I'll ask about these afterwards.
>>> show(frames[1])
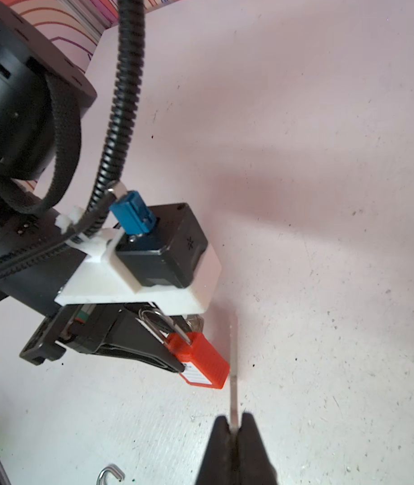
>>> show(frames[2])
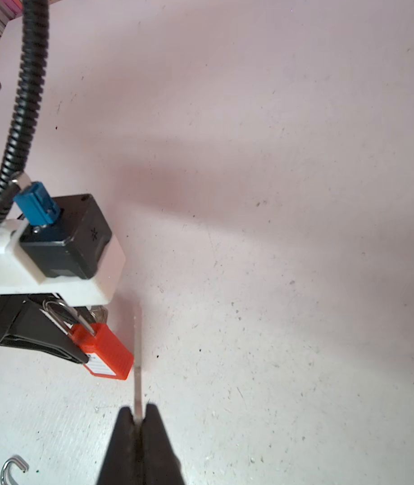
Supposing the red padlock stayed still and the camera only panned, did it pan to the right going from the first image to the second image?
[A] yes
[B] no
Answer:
A
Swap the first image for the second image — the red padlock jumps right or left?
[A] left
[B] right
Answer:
A
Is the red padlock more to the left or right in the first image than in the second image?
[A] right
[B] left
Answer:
A
